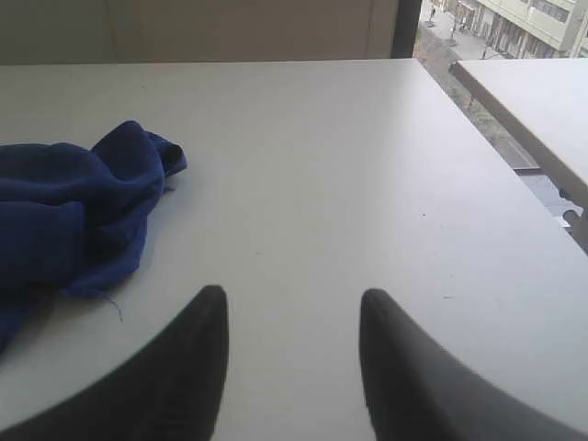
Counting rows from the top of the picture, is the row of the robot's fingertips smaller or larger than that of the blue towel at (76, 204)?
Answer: The row number is larger for the robot's fingertips.
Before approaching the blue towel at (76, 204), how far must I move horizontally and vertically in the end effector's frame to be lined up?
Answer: To center the blue towel at (76, 204) on the tool axis, the gripper moves 150 millimetres left and 43 millimetres down.
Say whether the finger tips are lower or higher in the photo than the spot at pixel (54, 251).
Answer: The finger tips are lower in the photo.
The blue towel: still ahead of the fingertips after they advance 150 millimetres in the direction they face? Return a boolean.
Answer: true
